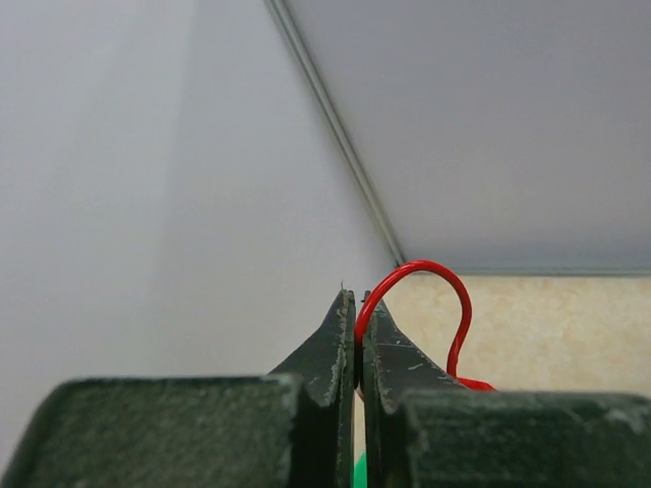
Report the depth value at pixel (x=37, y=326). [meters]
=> around 0.601 m
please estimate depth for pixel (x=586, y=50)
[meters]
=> around 0.668 m
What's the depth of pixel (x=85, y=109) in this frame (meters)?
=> around 0.646 m
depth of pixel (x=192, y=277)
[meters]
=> around 0.766 m
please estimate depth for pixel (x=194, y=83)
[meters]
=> around 0.773 m
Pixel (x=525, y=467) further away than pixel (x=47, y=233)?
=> no
